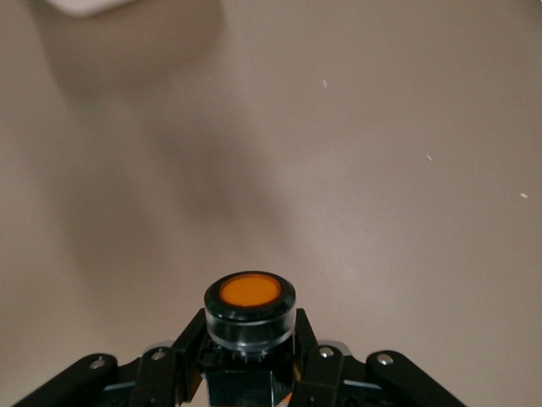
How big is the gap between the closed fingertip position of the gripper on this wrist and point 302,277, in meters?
0.277

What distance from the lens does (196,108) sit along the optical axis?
1.454 ft

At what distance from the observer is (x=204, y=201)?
44.2 cm

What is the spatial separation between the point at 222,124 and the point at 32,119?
0.887 ft

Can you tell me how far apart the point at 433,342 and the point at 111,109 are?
0.534 m

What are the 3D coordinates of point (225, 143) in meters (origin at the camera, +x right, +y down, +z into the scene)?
(-0.064, -0.082, 0.441)

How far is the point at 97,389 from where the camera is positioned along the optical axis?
3.90 inches

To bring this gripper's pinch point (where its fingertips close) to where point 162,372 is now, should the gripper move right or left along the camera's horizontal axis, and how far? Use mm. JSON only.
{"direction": "left", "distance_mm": 24}

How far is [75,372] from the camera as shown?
0.103 metres

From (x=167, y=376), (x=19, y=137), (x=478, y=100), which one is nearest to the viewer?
(x=167, y=376)

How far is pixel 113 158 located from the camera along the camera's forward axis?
44.9 centimetres

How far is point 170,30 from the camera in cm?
44.6

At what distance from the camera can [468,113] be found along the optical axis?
42.3 cm

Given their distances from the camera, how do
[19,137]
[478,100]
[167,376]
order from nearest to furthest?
1. [167,376]
2. [478,100]
3. [19,137]

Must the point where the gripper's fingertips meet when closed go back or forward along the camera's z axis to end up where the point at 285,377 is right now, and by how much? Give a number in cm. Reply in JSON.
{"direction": "back", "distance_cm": 4.1}

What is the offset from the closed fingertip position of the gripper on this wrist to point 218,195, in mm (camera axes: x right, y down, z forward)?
(-62, -72, 277)

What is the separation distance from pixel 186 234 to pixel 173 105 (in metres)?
0.176

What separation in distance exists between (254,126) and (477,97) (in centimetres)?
29.3

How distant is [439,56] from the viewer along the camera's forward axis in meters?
0.425

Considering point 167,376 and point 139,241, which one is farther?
point 139,241

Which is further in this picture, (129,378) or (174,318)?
(174,318)

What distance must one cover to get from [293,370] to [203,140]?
36.6 cm

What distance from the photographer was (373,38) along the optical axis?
1.411 ft

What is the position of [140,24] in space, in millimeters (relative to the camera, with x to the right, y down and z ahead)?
(-183, -249, 448)

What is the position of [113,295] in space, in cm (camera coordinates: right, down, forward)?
(-21.9, 12.5, 44.8)

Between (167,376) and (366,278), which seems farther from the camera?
(366,278)

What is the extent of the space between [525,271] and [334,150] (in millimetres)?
292
